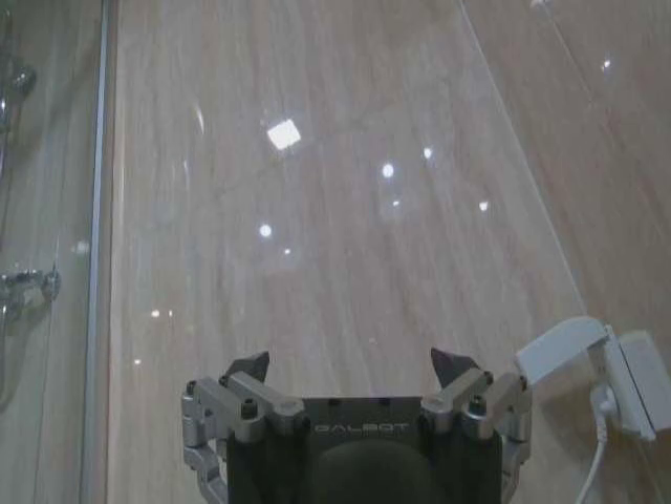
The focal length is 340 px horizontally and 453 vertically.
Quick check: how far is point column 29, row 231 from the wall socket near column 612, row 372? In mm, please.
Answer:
Roughly 1456 mm
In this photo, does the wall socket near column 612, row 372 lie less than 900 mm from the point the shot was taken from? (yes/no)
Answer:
Yes
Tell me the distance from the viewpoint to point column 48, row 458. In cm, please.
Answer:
Roughly 75.9 cm
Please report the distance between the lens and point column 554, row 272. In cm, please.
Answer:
Roughly 55.8 cm
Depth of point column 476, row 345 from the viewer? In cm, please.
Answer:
Roughly 57.4 cm
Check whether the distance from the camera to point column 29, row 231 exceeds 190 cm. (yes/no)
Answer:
No
